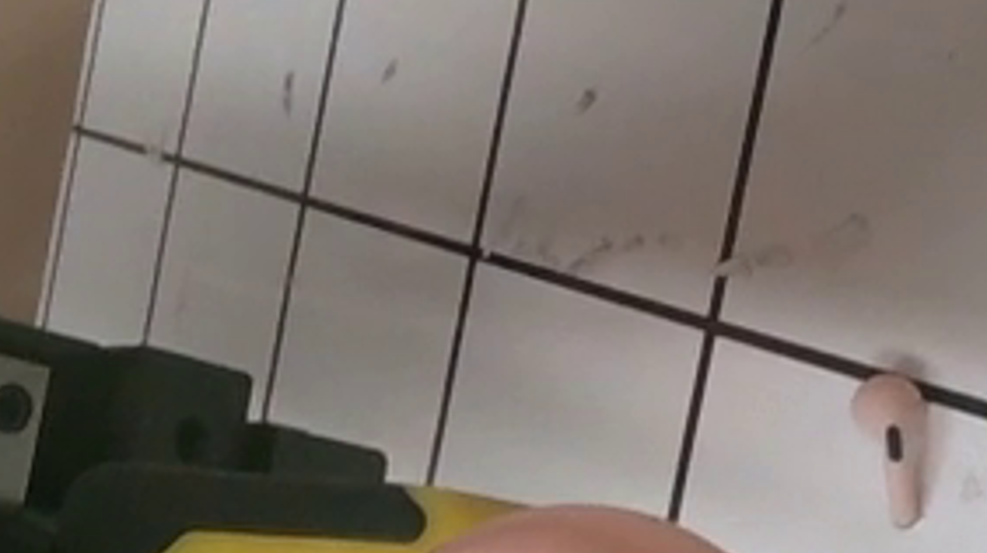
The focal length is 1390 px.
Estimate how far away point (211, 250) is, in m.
0.530
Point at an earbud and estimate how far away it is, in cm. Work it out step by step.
Pixel: (890, 407)
Edge pixels: (876, 375), (919, 493)
Span in the image = √((919 − 876)² + (493 − 375)²) = 126 px
True span ≈ 2.8 cm
Distance = focal length × true span ÷ span in the image = 1390 × 2.8 ÷ 126 = 30.9 cm
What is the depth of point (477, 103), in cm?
42.6
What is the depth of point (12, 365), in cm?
18.2
